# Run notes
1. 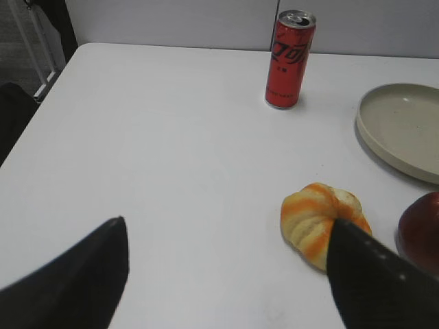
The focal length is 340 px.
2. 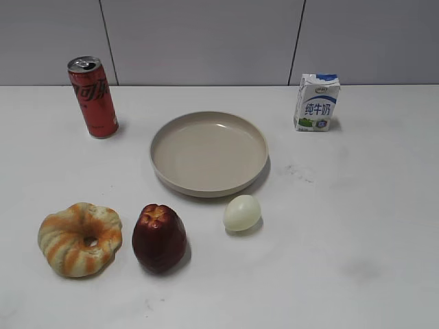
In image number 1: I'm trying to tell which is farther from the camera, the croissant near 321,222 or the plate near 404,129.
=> the plate
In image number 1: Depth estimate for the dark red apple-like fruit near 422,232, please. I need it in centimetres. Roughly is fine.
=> approximately 31 centimetres
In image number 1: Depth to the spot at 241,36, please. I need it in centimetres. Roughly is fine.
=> approximately 64 centimetres
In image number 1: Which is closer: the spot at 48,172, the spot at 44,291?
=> the spot at 44,291
